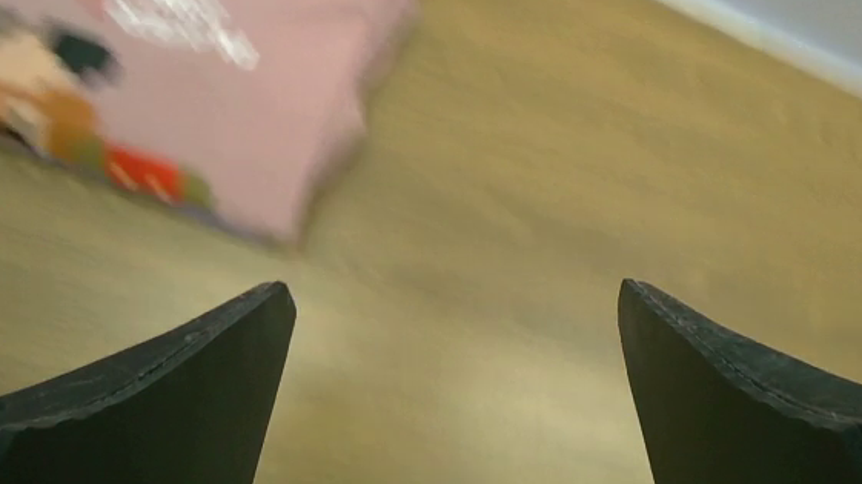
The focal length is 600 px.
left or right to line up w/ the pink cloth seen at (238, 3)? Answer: left
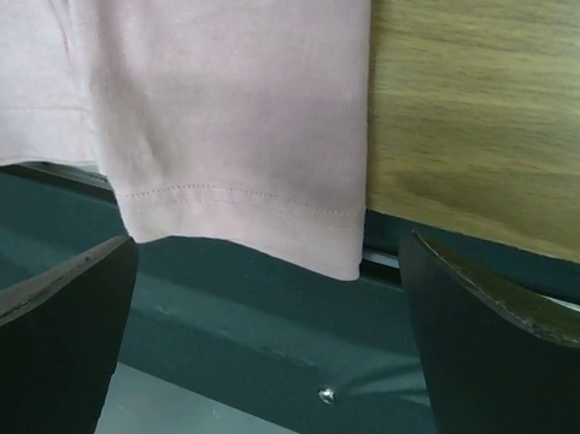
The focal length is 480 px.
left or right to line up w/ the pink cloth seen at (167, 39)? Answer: left
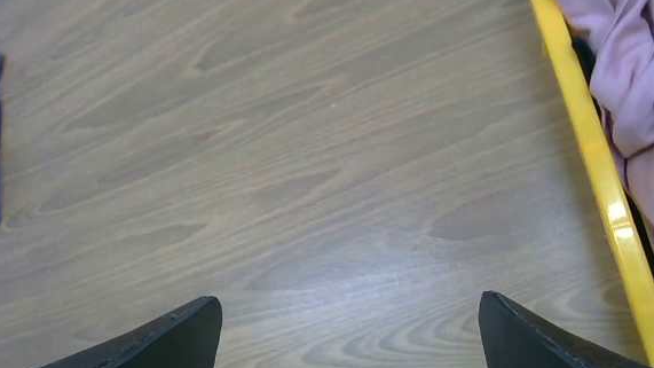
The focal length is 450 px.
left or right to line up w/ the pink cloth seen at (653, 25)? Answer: right
